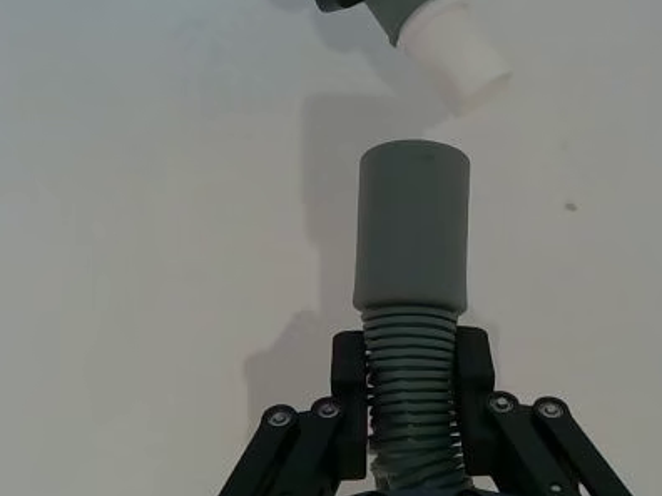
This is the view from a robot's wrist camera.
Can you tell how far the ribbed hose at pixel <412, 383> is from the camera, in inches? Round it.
6 inches from the camera.
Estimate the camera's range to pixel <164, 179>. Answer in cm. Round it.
The camera is 27 centimetres from pixel <164, 179>.
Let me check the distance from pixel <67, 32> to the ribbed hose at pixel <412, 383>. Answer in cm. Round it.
23 centimetres or so.
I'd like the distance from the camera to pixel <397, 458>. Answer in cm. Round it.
Its depth is about 15 centimetres.
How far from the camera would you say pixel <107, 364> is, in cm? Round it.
Roughly 24 centimetres.
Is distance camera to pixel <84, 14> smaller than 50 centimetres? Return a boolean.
true
